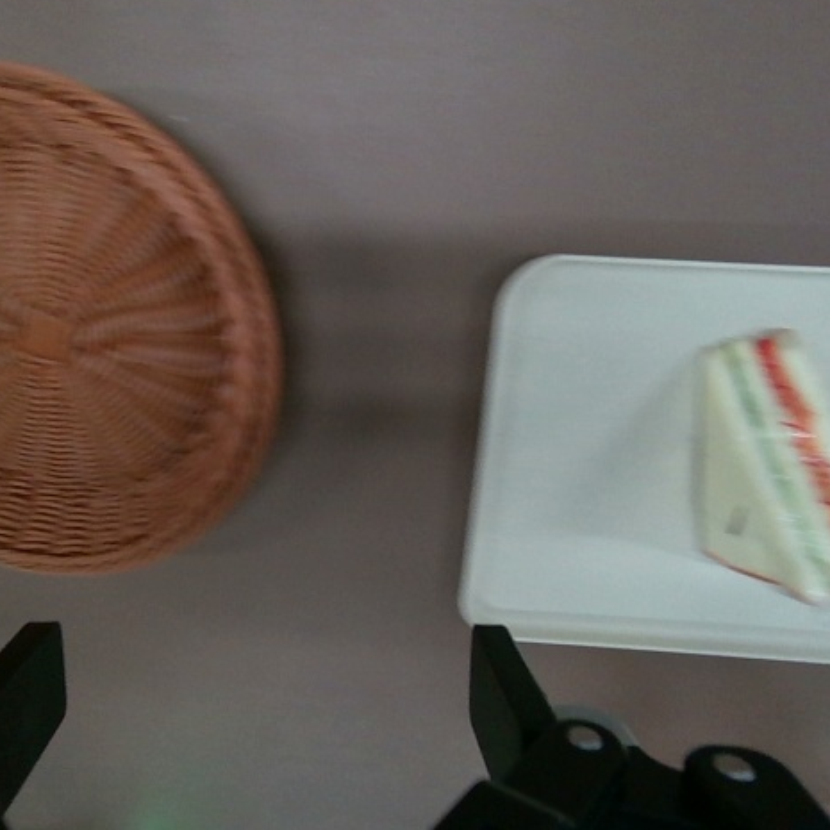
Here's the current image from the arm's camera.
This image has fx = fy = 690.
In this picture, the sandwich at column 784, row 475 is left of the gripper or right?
Easy: right.
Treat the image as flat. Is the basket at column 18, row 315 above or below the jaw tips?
The basket at column 18, row 315 appears above the jaw tips in the image.
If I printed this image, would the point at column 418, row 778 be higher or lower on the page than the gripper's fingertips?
In the image, the point at column 418, row 778 appears lower than the gripper's fingertips.
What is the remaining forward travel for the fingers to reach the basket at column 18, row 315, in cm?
Still 27.3cm.
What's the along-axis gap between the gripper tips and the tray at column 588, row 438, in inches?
10.6in more.
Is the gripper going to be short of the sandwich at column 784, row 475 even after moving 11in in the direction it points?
Nope.
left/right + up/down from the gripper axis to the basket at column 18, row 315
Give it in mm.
Move 173mm to the left and 67mm up.
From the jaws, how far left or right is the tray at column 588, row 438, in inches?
Best guess: 7.0in to the right.
